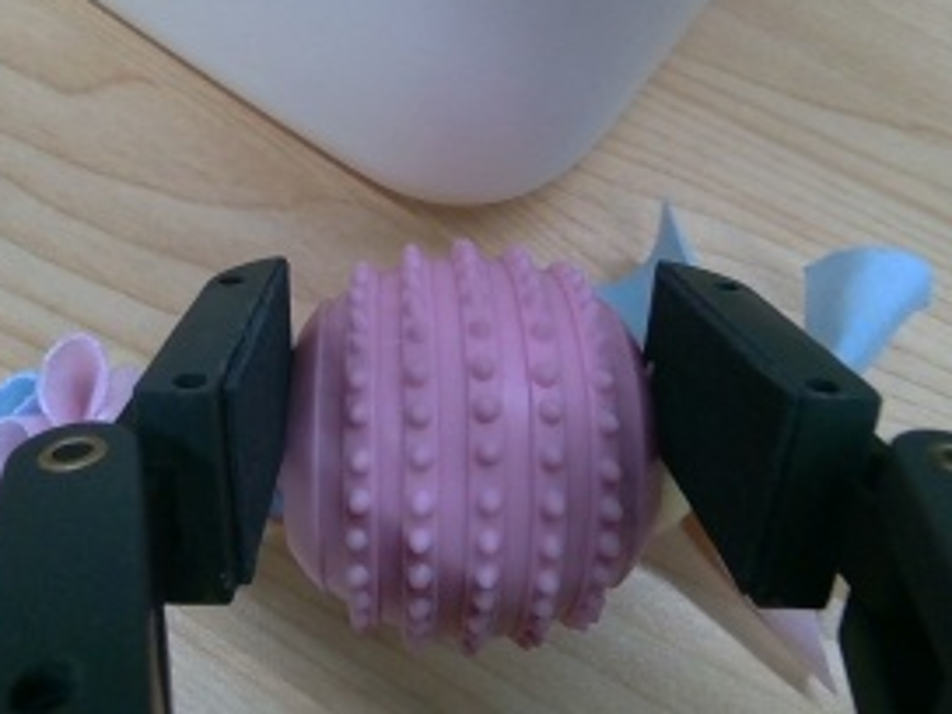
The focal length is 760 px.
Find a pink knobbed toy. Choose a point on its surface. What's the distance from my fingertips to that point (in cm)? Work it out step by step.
Where the fingertips would meet: pixel (468, 338), depth ~ 11.2 cm
Pink knobbed toy: pixel (467, 477), depth ~ 7.9 cm
Ahead = object depth - fingertip depth = 7.9 - 11.2 = -3.3 cm
Right of the fingertips ~ -0.3 cm
Down from the fingertips ~ 1.3 cm
Straight-line distance = sqrt(ahead**2 + right**2 + down**2) = sqrt((-3.3)**2 + (-0.3)**2 + 1.3**2) = 3.6 cm
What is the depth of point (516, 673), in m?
0.129
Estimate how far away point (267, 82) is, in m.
0.143
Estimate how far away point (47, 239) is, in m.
0.153
